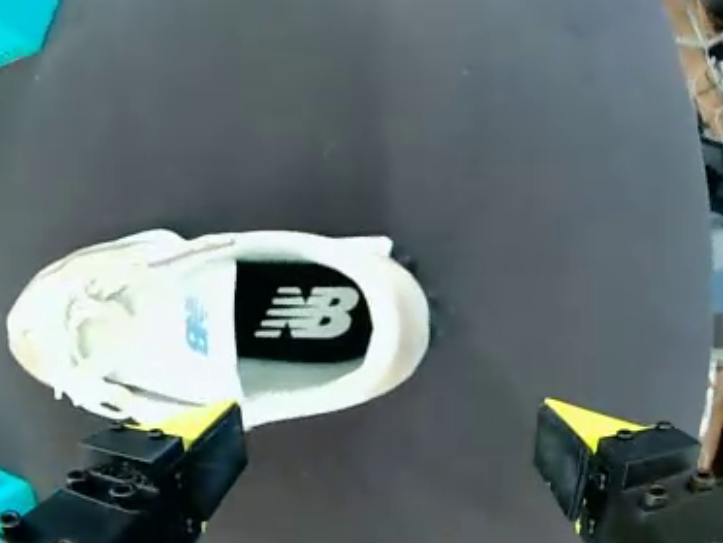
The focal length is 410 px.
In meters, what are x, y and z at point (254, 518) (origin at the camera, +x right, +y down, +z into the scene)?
(-0.083, 0.186, 0.262)

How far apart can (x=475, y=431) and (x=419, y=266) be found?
0.411 ft

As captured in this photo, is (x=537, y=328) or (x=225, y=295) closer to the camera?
(x=225, y=295)

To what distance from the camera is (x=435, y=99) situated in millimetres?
274

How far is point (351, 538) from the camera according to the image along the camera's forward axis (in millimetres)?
264

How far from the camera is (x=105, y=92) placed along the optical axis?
26.7 centimetres

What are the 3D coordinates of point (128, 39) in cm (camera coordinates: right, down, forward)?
(-20.4, -19.3, 26.9)

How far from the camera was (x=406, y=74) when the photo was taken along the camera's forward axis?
0.274m

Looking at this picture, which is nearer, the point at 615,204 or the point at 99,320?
the point at 99,320

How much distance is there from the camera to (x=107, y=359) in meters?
0.178

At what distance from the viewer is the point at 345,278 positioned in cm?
22.1

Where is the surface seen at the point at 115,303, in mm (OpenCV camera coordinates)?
(-126, 18, 183)

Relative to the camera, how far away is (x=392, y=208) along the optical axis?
0.272 m

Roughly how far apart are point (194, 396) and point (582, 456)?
164mm

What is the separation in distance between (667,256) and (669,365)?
9.5 cm

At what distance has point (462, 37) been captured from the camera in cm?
27.6

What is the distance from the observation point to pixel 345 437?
0.267m

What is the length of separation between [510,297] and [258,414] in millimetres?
184

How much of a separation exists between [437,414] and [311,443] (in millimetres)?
89

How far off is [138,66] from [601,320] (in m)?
0.420
